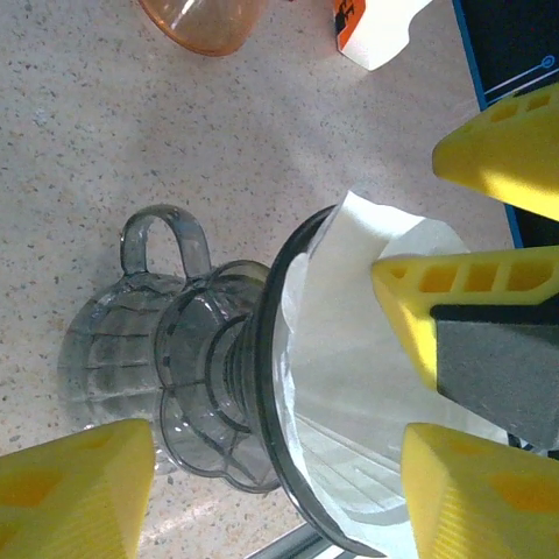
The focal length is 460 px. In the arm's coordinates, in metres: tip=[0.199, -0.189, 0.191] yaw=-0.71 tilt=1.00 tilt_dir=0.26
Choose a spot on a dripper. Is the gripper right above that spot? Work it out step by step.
Dripper: at (213, 386)
Going straight down, the gripper lands at: (36, 426)
Error right in the image ≈ 0.030 m
Error up in the image ≈ 0.016 m
Image right, in the arm's axes = (cos(yaw), sin(yaw)) = (cos(-0.71), sin(-0.71)) = (0.758, -0.652)
Image up, in the arm's axes = (-sin(yaw), cos(yaw)) = (0.652, 0.758)
Move = error right × image right + error up × image up = 0.030 × (0.758, -0.652) + 0.016 × (0.652, 0.758) = (0.033, -0.007) m
Target = tip + move = (0.199, -0.189) + (0.033, -0.007) = (0.232, -0.196) m
Length of the move = √(0.033² + (-0.007)²) = 0.034 m
Lined up (within 0.02 m)? 0.034 ≥ 0.02, so no
